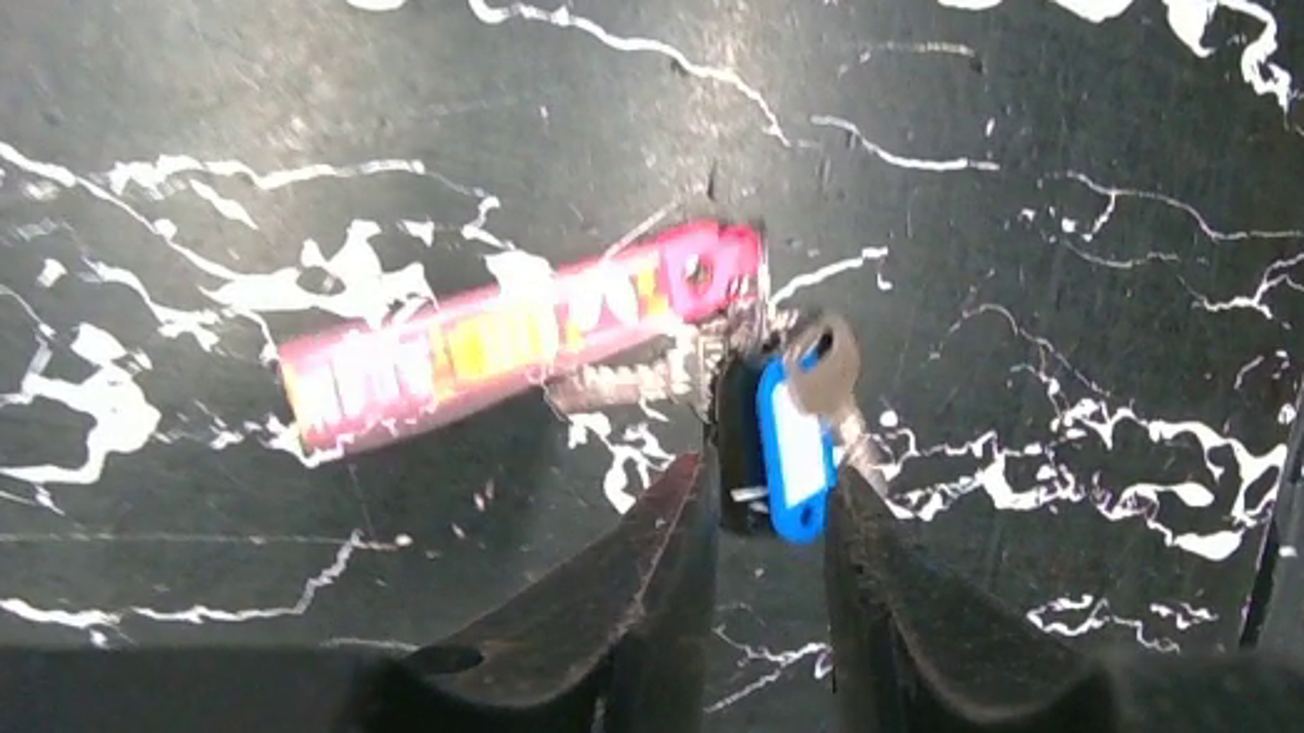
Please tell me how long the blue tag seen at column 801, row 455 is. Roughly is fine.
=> Roughly 0.04m
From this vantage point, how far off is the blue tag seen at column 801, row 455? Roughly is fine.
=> Roughly 0.24m
